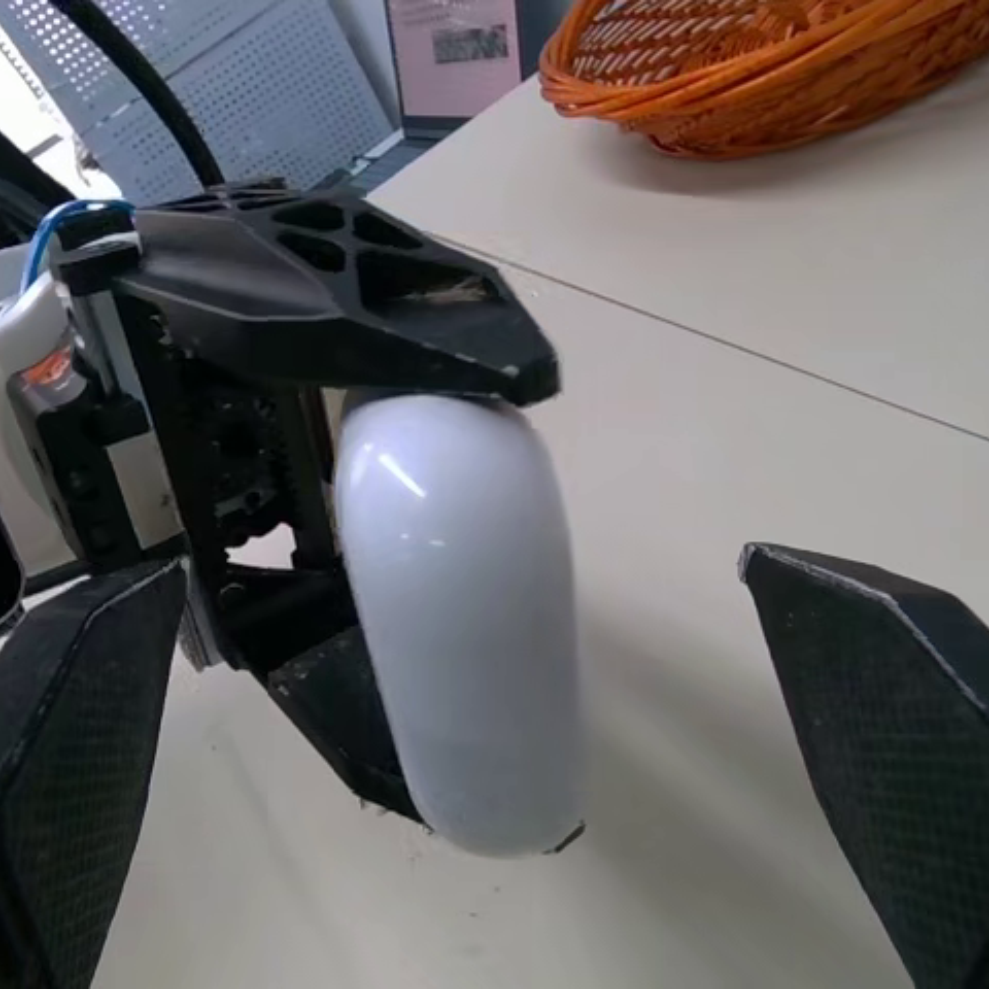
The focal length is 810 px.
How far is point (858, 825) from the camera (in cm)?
7.8
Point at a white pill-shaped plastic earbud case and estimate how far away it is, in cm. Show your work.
Location: (452, 524)
Edge pixels: (363, 633), (573, 615)
Apparent size = sqrt((573 - 363)^2 + (633 - 615)^2) = 211 px
Physical size ≈ 1.9 cm
Depth = focal length * physical size / apparent size = 810 * 1.9 / 211 = 7.3 cm
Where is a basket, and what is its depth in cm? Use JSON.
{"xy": [713, 77], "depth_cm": 35.2}
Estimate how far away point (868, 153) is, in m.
0.373
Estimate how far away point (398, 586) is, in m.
0.070
